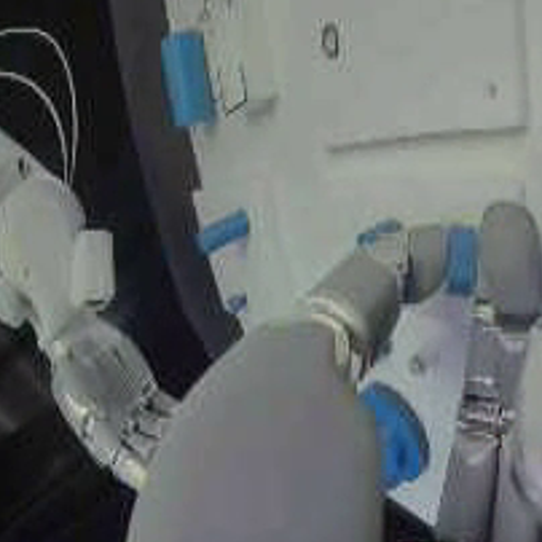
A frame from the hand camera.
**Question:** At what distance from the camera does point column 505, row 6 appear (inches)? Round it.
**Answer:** 4 inches

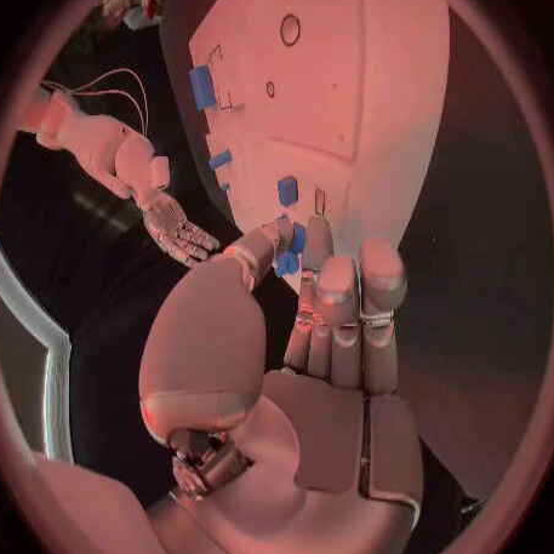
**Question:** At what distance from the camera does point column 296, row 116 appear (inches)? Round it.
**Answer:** 5 inches

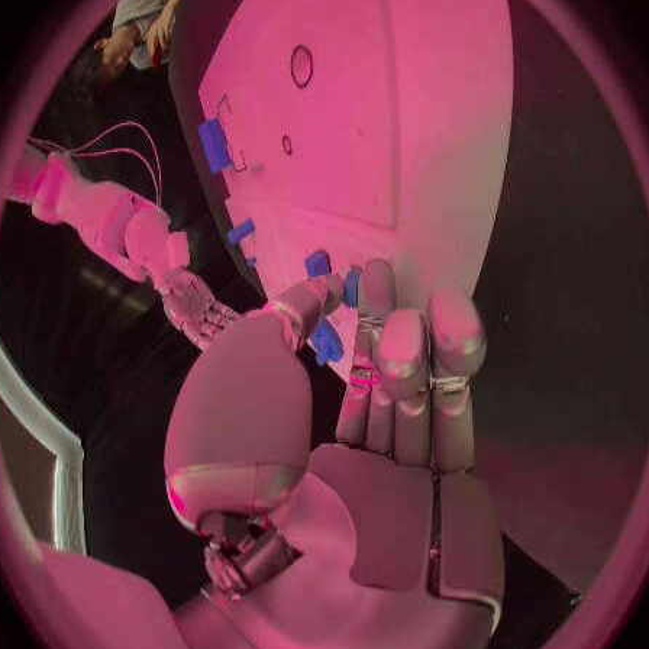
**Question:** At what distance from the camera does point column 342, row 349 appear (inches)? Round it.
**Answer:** 9 inches

